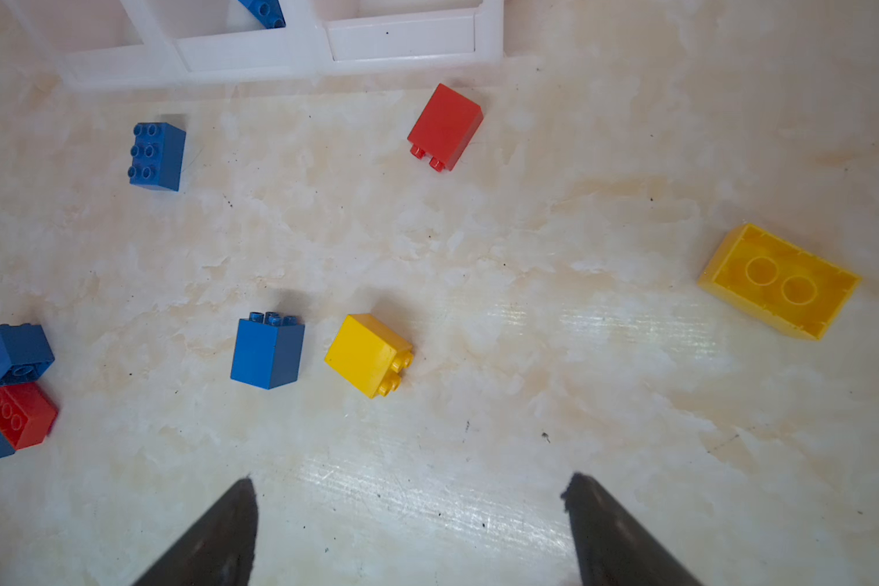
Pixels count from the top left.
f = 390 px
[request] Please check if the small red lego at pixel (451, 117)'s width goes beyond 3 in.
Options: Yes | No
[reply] No
